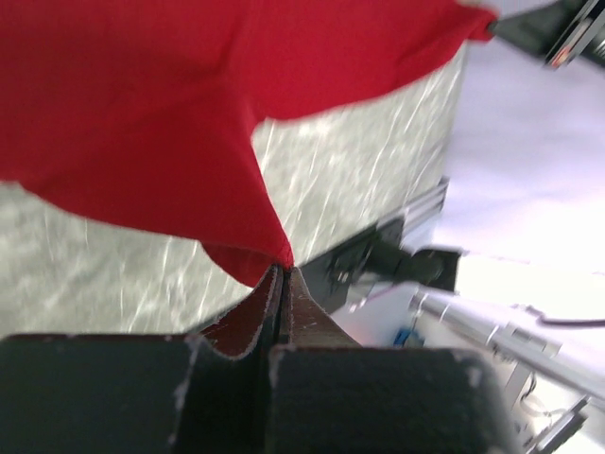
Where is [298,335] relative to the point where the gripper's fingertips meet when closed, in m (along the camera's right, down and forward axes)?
(0.005, 0.005, -0.070)

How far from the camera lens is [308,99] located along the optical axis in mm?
371

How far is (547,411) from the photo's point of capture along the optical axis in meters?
0.79

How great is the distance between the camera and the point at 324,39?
353 millimetres

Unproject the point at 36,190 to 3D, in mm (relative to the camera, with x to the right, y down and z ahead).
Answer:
(-163, -24, 225)

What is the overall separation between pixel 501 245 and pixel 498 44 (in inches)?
14.85

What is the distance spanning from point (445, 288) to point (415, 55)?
0.30 meters

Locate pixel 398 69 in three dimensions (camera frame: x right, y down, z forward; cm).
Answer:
(11.7, -19.2, 44.1)

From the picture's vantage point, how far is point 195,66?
26.6cm

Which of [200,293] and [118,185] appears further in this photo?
[200,293]

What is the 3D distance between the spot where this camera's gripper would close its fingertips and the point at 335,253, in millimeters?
385

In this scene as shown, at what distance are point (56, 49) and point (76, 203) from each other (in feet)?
0.30

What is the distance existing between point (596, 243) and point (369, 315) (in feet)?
1.36

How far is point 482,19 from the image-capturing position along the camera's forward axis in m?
0.44

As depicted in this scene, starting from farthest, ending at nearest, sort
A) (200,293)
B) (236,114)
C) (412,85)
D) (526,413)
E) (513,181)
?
(526,413)
(513,181)
(412,85)
(200,293)
(236,114)

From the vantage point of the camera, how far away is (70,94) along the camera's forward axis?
0.22 m

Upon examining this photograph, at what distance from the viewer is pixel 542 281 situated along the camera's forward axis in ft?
1.49

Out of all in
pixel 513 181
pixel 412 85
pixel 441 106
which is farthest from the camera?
pixel 513 181

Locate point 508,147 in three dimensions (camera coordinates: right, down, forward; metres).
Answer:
(0.377, -0.150, 0.669)

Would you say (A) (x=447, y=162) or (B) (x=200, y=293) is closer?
(B) (x=200, y=293)

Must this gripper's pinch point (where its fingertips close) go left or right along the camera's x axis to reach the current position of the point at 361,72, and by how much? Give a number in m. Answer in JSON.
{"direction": "right", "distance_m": 0.073}

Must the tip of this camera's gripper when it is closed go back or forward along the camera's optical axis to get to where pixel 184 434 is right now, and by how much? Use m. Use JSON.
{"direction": "back", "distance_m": 0.114}

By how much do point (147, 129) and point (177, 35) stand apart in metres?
0.07

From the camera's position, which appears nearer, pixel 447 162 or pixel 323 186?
pixel 323 186

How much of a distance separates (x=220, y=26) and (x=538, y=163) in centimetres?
61.1

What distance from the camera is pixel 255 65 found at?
30.7 centimetres

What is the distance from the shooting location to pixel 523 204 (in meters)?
0.69
